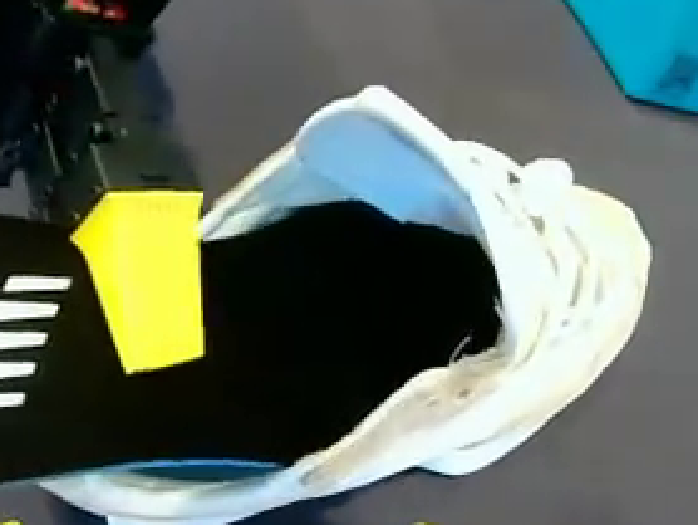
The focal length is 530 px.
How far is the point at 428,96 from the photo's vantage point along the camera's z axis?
32.4 cm

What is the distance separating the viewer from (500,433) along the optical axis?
0.645ft

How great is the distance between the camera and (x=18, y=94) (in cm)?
12.6

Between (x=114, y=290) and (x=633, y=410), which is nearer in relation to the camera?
(x=114, y=290)

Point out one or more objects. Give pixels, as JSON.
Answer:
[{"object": "shoe", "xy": [523, 262]}]

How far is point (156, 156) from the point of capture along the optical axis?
110 millimetres

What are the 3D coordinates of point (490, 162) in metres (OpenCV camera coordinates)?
(0.050, -0.035, 0.177)

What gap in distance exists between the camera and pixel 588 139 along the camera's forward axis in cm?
33.1

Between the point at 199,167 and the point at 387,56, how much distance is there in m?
0.151

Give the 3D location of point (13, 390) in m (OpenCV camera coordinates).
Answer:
(-0.062, 0.023, 0.082)

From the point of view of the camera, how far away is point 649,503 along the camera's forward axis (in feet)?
0.755

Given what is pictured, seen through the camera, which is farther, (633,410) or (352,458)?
(633,410)

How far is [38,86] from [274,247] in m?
0.082

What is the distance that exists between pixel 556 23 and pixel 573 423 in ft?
1.046

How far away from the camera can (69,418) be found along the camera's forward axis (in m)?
0.088

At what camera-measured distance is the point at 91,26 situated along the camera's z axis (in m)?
0.114

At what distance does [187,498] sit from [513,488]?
16.2 centimetres

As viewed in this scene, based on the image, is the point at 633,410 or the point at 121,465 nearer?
the point at 121,465
